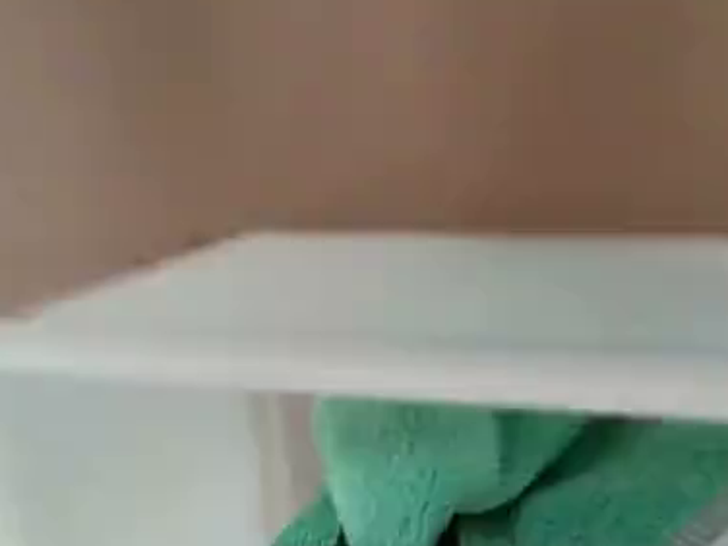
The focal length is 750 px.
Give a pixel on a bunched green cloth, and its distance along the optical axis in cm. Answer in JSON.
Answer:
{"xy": [409, 490], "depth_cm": 12.5}

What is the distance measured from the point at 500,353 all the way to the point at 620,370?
0.076 feet

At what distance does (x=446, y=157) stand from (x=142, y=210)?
92 millimetres

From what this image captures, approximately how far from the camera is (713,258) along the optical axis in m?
0.175

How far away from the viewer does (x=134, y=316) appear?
0.192 meters

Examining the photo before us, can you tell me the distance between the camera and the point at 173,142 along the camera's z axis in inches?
8.49

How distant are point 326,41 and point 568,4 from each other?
6.1 centimetres

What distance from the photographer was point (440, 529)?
4.92 inches

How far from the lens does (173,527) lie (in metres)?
0.251

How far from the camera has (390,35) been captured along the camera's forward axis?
0.187 meters

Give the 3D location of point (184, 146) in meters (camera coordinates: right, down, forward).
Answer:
(-0.049, -0.035, 0.215)

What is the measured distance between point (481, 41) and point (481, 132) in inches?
0.87

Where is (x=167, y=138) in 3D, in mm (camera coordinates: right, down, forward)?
(-54, -37, 216)

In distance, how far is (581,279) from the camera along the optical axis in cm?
17.5

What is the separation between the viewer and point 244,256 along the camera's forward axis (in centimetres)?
20.9

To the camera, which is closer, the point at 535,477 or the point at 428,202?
the point at 535,477

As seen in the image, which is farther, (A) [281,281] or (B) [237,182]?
(B) [237,182]

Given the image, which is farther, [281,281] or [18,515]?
[18,515]
